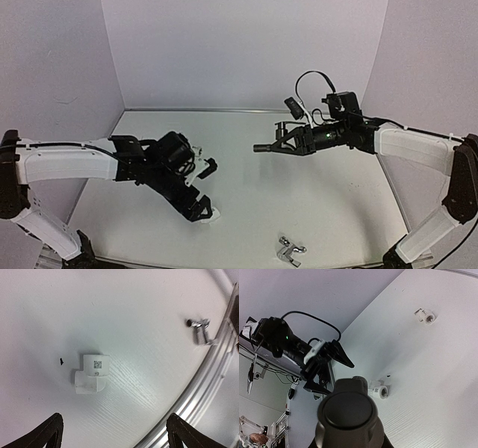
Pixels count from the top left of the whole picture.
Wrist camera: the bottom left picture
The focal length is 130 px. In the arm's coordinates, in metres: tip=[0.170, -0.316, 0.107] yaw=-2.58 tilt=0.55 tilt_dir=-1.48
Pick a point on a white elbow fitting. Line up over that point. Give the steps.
White elbow fitting: at (91, 377)
Going straight down, the gripper lands at: (98, 390)
Gap right in the picture ≈ -0.015 m
Gap up in the picture ≈ 0.026 m
Picture right, in the arm's axes = (cos(yaw), sin(yaw)) = (cos(-2.58), sin(-2.58)) = (-0.846, -0.533)
Picture up, in the arm's axes = (-sin(yaw), cos(yaw)) = (0.533, -0.846)
Move = gap right × picture right + gap up × picture up = -0.015 × (-0.846, -0.533) + 0.026 × (0.533, -0.846) = (0.027, -0.014) m
Goal = tip + move = (0.170, -0.316) + (0.027, -0.014) = (0.197, -0.330) m
Length of the move = √(0.027² + (-0.014)²) = 0.030 m
Lined up already (within 0.02 m)? 0.030 ≥ 0.02, so no
